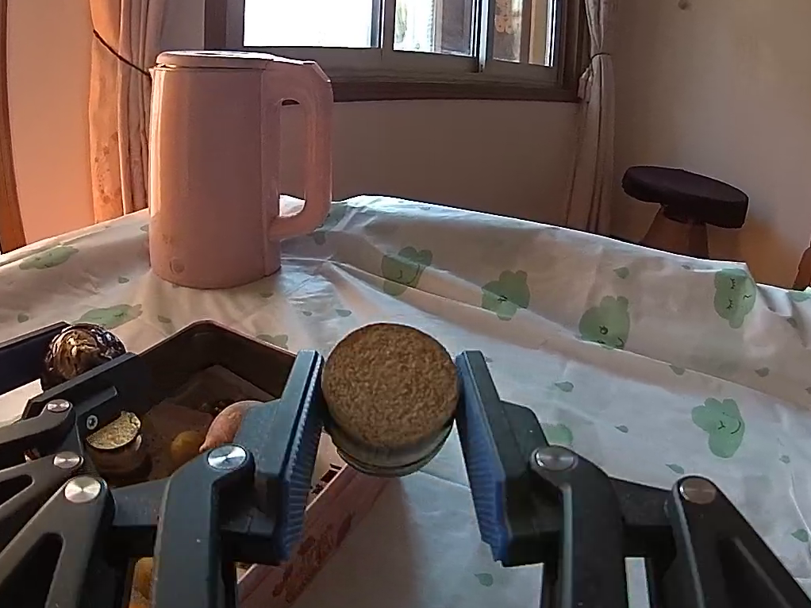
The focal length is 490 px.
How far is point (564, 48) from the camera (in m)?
2.093
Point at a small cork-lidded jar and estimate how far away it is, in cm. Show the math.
Location: (390, 385)
Endpoints: (324, 399), (457, 399)
Size in pixels = 457 - 324 = 133 px
True size ~ 2.9 cm
Distance = focal length * true size / size in pixels = 490 * 2.9 / 133 = 10.7 cm
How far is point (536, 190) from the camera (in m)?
2.150
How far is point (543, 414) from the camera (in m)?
0.282
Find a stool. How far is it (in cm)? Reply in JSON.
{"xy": [694, 202], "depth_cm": 167.4}
